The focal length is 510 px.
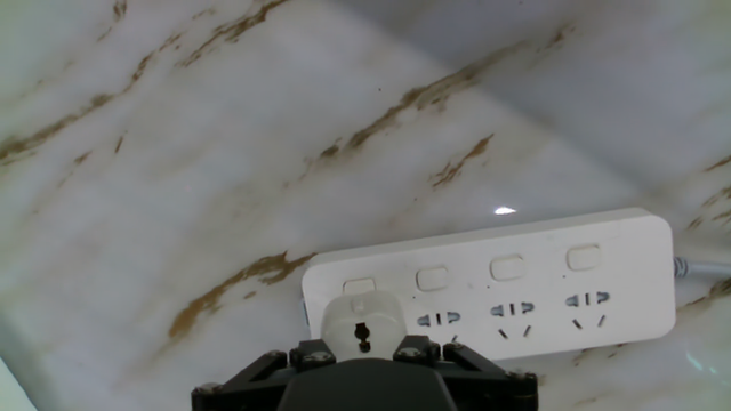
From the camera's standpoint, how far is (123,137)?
1.016ft

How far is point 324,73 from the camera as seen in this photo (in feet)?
0.984

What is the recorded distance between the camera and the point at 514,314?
291 millimetres

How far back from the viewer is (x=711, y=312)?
0.324 m

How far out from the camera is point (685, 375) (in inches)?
13.08

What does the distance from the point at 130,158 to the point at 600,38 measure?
0.928ft

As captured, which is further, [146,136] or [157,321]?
[157,321]

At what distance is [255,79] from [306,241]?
0.101 metres

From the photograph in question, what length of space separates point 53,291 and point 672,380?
0.401 meters

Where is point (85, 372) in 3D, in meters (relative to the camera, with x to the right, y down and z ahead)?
(-0.187, 0.105, 0.340)

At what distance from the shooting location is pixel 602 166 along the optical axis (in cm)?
30.7

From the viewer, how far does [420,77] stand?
0.299 metres

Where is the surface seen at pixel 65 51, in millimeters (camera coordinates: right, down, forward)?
(-177, -94, 301)

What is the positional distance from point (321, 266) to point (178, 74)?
140 mm

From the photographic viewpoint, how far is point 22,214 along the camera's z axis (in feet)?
1.050

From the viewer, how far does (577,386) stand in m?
0.335

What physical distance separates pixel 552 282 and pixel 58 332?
30.9 centimetres

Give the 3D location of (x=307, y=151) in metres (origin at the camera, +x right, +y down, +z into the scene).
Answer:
(-0.037, -0.037, 0.309)

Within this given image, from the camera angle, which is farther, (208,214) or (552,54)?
(208,214)

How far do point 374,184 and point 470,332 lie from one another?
0.337 feet

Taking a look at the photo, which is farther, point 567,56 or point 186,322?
point 186,322
